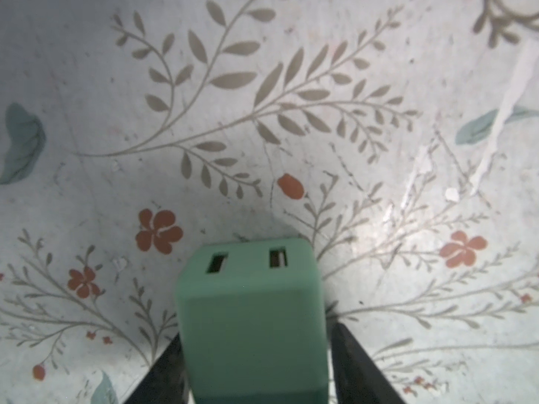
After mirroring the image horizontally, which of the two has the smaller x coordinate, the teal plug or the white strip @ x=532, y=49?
the white strip
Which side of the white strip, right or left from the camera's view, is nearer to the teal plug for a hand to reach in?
left
